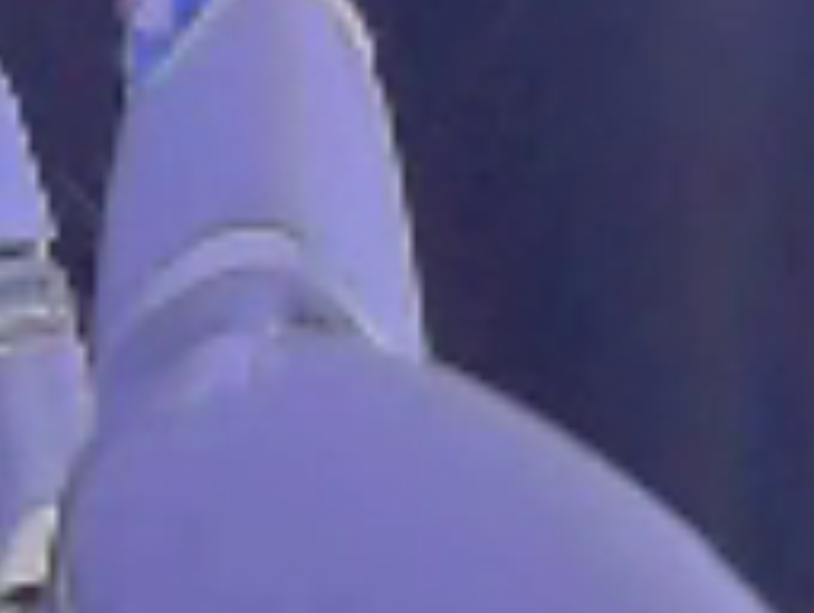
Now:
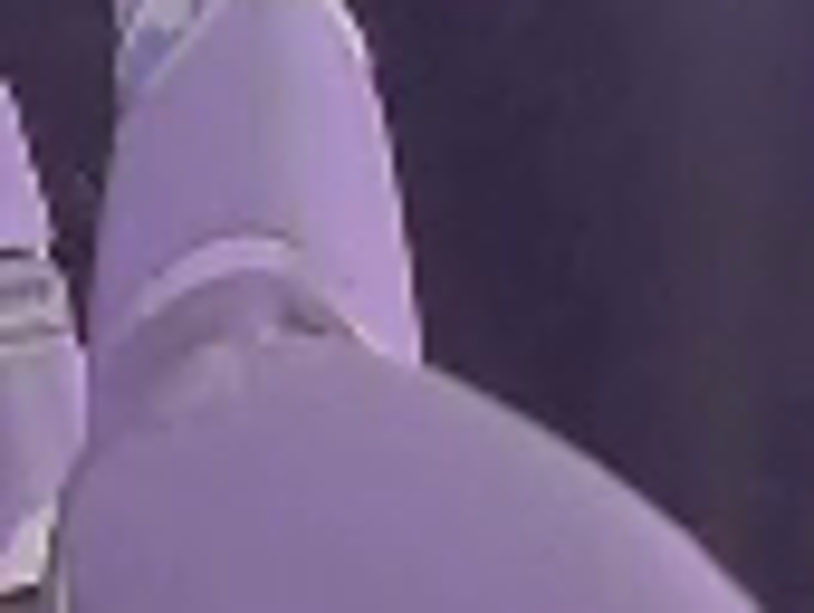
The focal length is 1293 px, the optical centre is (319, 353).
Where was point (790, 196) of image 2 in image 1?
[783, 201]
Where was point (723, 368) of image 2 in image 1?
[717, 373]
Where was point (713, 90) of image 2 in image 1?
[706, 96]
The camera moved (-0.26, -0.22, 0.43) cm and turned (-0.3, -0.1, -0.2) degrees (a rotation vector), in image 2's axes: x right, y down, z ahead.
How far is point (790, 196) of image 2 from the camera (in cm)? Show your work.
In image 1: (783, 201)
Lens distortion: too large to triangulate
Estimated depth ≈ 113.0 cm
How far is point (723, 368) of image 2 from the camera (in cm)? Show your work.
In image 1: (717, 373)
Lens distortion: too large to triangulate
Estimated depth ≈ 118.0 cm
